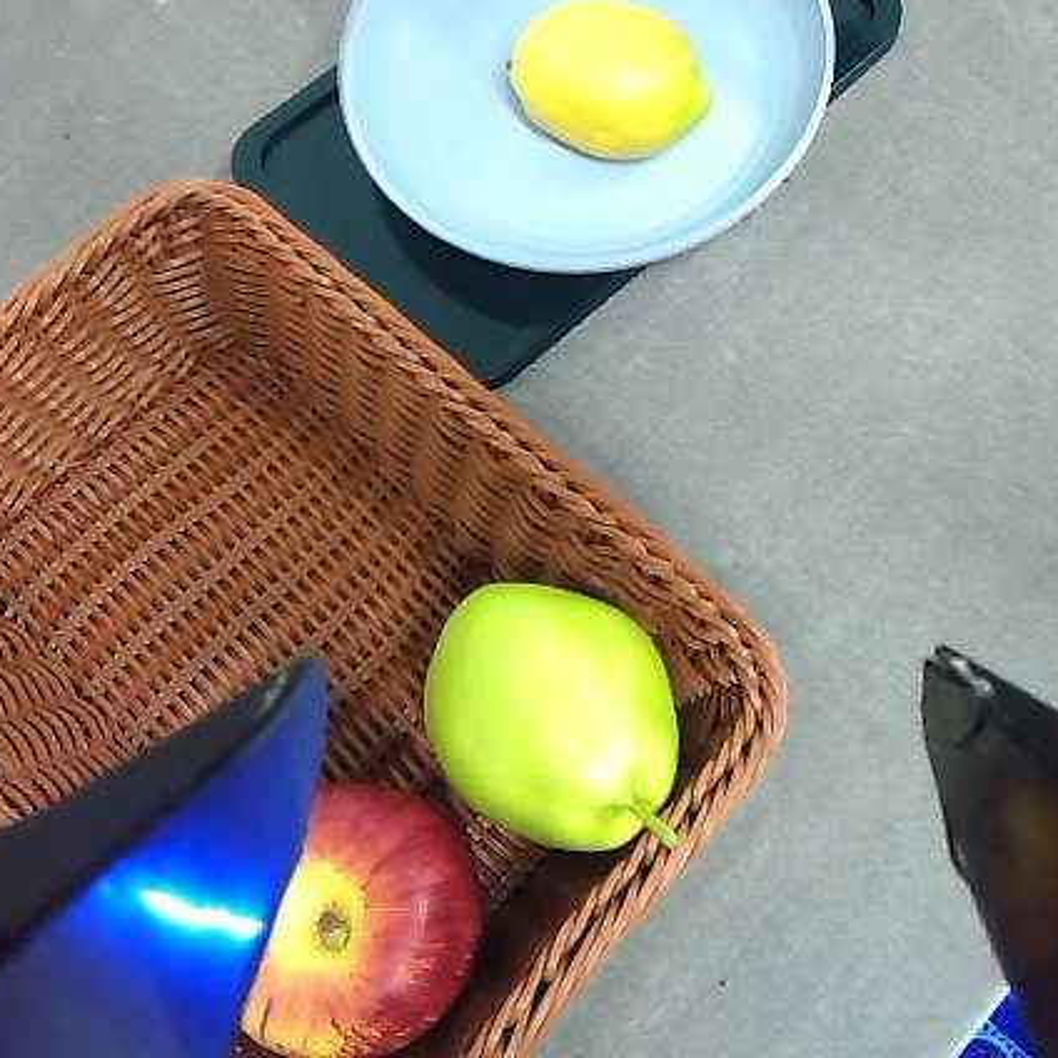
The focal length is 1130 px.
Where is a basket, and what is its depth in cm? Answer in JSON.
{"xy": [195, 470], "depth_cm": 42.9}
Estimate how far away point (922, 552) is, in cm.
41.3
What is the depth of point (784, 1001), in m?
0.360
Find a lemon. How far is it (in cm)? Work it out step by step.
Position in the image: (605, 73)
Opposite edges: (528, 117), (684, 38)
Span in pixels = √((684 − 528)² + (117 − 38)²) = 175 px
Physical span ≈ 7.0 cm
Distance from the camera = focal length × physical span / span in pixels = 1130 × 7.0 / 175 = 45.2 cm
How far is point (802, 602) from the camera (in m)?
0.407
